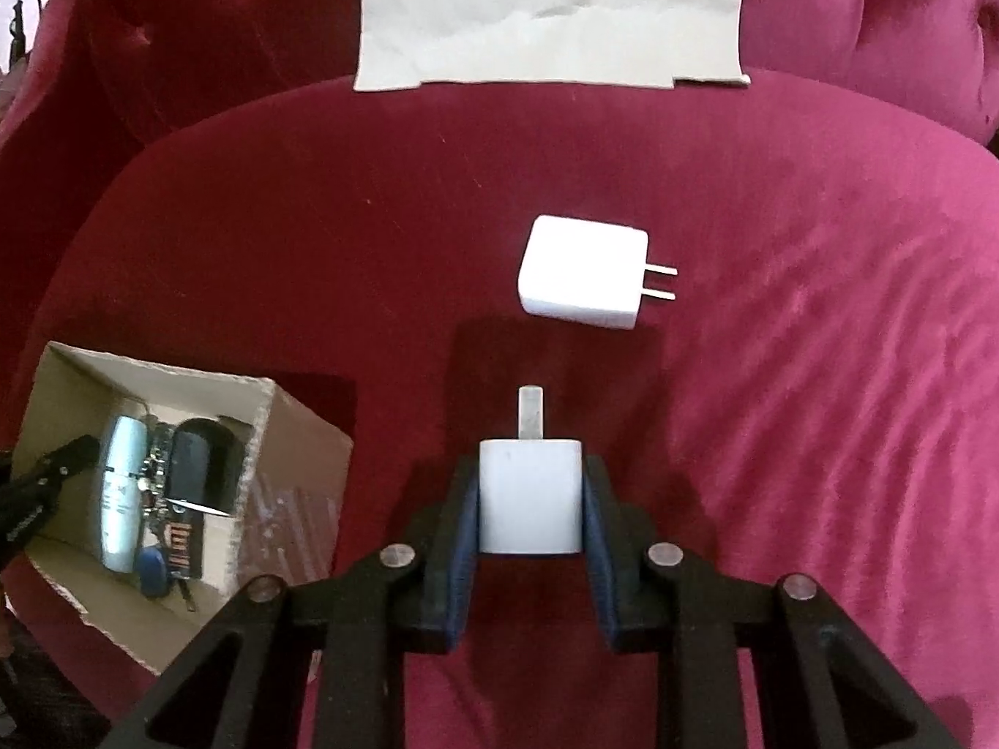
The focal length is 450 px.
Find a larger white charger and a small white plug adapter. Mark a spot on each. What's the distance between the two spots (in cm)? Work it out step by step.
Larger white charger: pixel (584, 273), depth: about 18.5 cm
Small white plug adapter: pixel (530, 494), depth: about 10.8 cm
Difference across the image: about 7.2 cm
Depth difference = 18.5 - 10.8 = 7.7 cm
Straight-line distance = sqrt(difference across the image^2 + depth difference^2) = sqrt(7.2^2 + 7.7^2) = 10.5 cm
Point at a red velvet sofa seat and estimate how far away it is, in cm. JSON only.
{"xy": [833, 357], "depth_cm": 18.7}
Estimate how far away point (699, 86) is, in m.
0.276
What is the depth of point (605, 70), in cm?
28.0
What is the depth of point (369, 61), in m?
0.291
